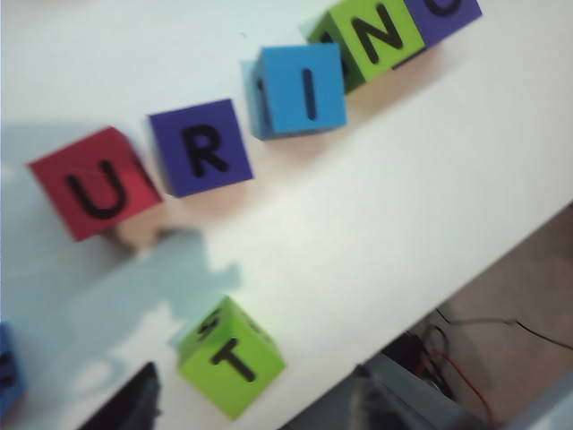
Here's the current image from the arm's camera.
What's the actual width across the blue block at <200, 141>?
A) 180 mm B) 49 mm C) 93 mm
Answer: B
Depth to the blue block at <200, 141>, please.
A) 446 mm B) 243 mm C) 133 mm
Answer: B
